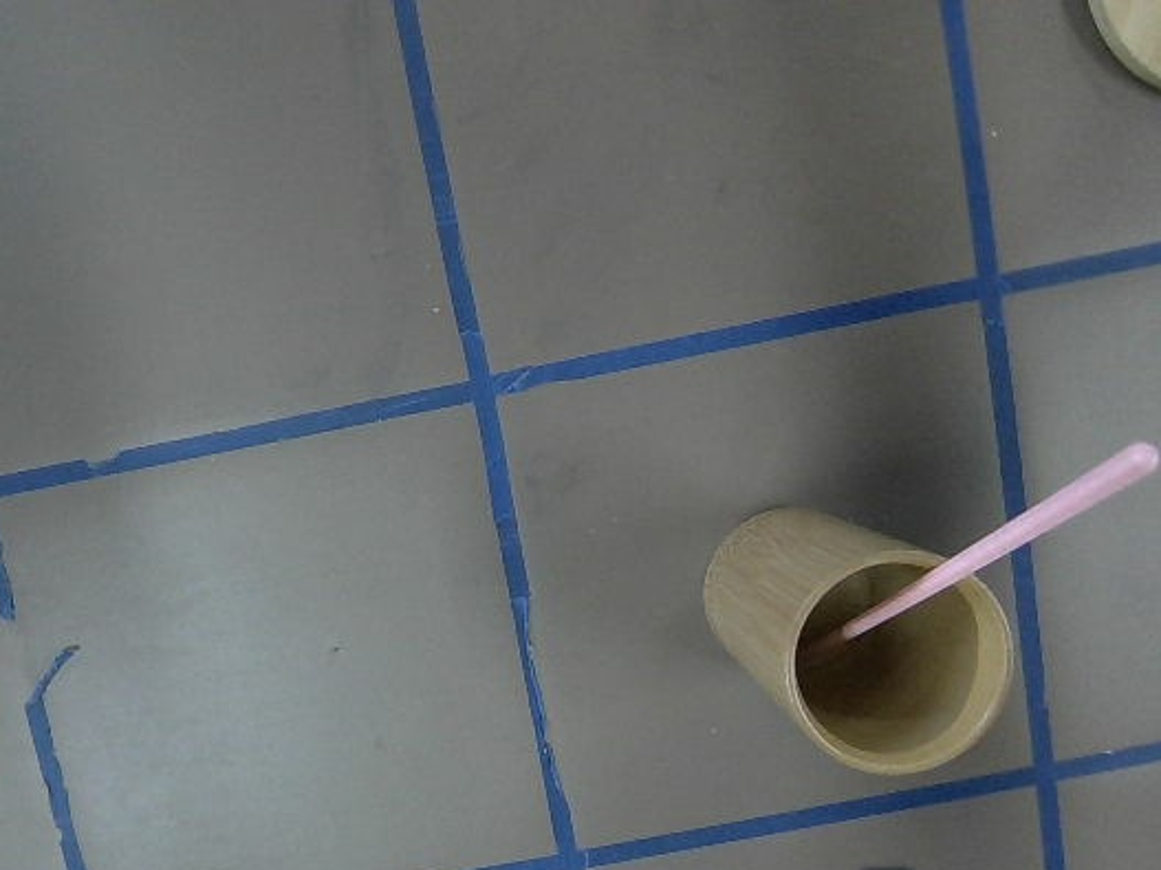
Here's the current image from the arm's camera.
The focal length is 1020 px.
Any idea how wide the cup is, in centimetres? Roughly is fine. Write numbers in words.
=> Eight centimetres
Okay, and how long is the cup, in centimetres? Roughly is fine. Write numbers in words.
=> Fourteen centimetres
